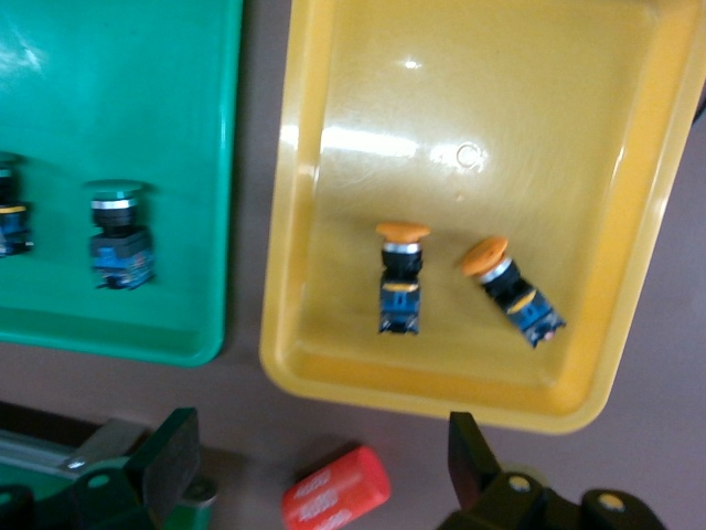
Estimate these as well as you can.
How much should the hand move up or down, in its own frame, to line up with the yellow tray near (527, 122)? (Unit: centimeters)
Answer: Looks like 14.6 centimetres up.
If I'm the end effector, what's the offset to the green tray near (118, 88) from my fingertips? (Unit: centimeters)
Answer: 16.4 centimetres to the left, 17.3 centimetres up and 17.3 centimetres forward to get there.
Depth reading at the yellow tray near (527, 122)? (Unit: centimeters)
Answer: Close to 30.2 centimetres.
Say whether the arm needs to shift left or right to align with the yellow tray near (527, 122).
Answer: Right for the yellow tray near (527, 122).
